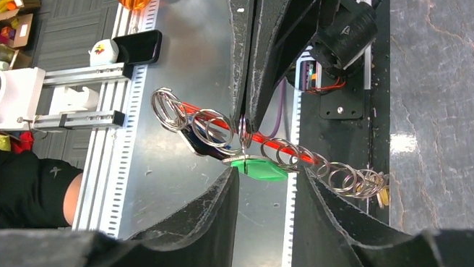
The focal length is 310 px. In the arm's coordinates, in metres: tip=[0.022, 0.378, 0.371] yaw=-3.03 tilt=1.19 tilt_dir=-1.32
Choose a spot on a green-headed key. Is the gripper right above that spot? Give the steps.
Green-headed key: pixel (260, 169)
Spot straight below the gripper: (345, 210)
Gap right in the image ≈ -0.010 m
Gap up in the image ≈ 0.005 m
Image right, in the arm's axes = (cos(yaw), sin(yaw)) = (cos(-3.03), sin(-3.03)) = (-0.994, -0.111)
Image up, in the arm's axes = (-sin(yaw), cos(yaw)) = (0.111, -0.994)
Move = gap right × image right + gap up × image up = -0.010 × (-0.994, -0.111) + 0.005 × (0.111, -0.994) = (0.010, -0.004) m
Goal = tip + move = (0.022, 0.378) + (0.010, -0.004) = (0.032, 0.374) m
Distance to move = √(0.010² + (-0.004)²) = 0.011 m
Lined up (within 0.02 m)? 0.011 < 0.02, so yes
